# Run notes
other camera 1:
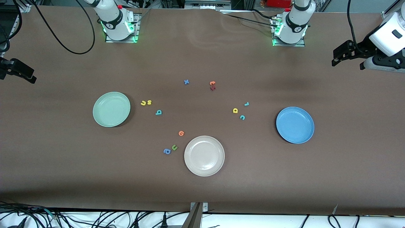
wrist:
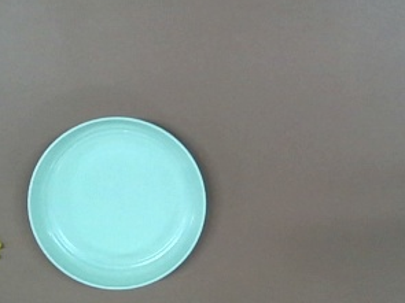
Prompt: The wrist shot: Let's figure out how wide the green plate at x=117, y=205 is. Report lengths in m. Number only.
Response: 0.201

